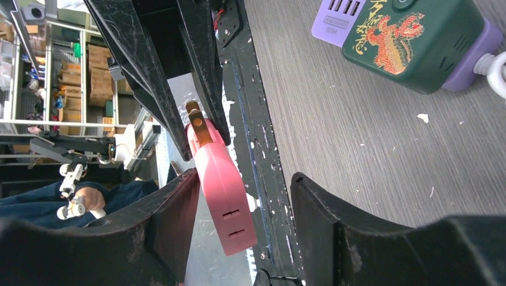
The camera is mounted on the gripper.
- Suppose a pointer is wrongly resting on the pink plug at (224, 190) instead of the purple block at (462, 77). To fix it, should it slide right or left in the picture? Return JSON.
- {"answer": "right"}
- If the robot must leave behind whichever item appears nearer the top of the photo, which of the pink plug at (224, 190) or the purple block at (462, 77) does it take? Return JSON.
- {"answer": "the pink plug"}
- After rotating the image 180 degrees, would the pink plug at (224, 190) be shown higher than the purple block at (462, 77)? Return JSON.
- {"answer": "yes"}
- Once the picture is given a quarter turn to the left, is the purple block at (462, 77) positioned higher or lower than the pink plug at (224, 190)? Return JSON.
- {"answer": "higher"}
